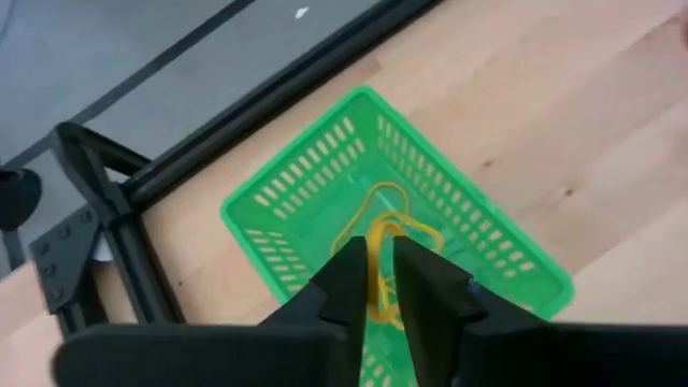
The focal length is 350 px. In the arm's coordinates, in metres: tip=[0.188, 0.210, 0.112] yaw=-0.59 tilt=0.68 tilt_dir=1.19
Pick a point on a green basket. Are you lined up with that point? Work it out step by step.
Green basket: at (282, 199)
Where the gripper would land, going straight down: (395, 284)
Offset right in the image ≈ -0.068 m
Offset up in the image ≈ 0.051 m
Image right, in the arm's axes = (cos(yaw), sin(yaw)) = (cos(-0.59), sin(-0.59)) = (0.831, -0.556)
Image up, in the arm's axes = (-sin(yaw), cos(yaw)) = (0.556, 0.831)
Move = offset right × image right + offset up × image up = -0.068 × (0.831, -0.556) + 0.051 × (0.556, 0.831) = (-0.028, 0.080) m
New position = tip + move = (0.188, 0.210) + (-0.028, 0.080) = (0.160, 0.290) m
Distance to move = √((-0.028)² + 0.080²) = 0.085 m
Lined up (within 0.02 m)? 0.085 ≥ 0.02, so no
